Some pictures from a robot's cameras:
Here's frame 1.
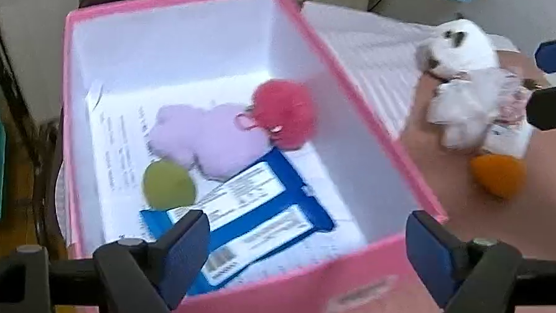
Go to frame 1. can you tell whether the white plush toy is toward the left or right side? Right
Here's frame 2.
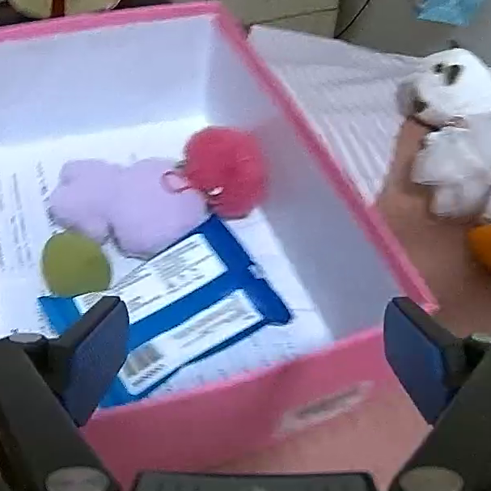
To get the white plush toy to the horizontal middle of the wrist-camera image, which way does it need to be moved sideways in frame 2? Left
